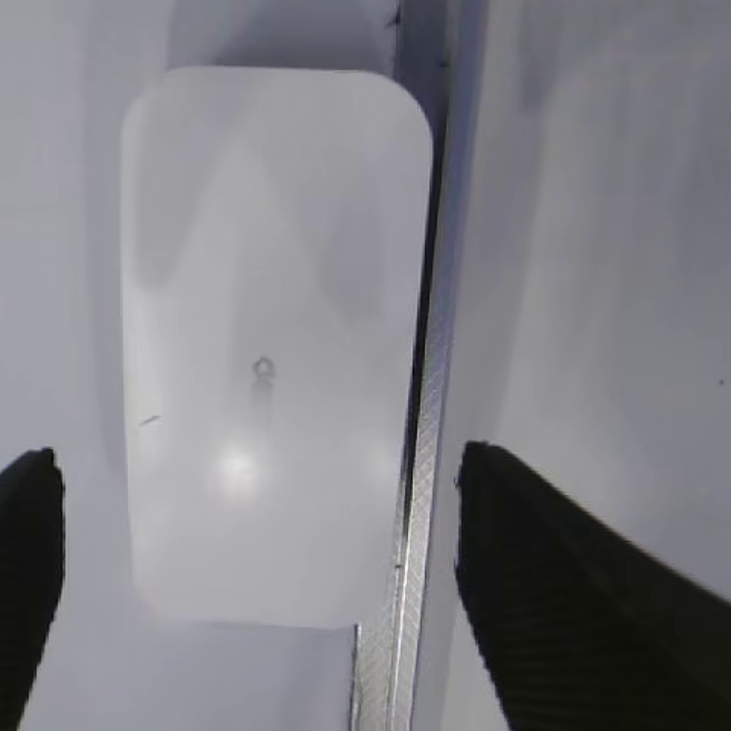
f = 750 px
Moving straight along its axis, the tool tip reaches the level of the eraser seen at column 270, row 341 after 0.048 m.
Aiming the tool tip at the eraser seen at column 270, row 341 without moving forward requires 0.004 m to the right and 0.005 m up.
